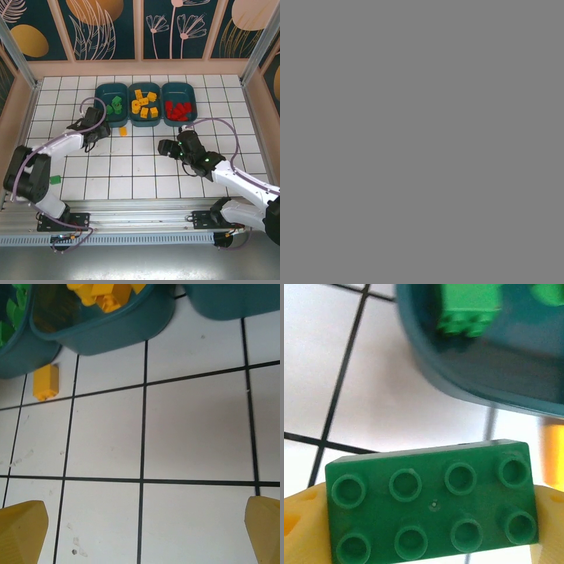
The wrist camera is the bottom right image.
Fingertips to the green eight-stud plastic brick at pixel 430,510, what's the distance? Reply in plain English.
The green eight-stud plastic brick at pixel 430,510 lies roughly 0.7 in from the fingertips.
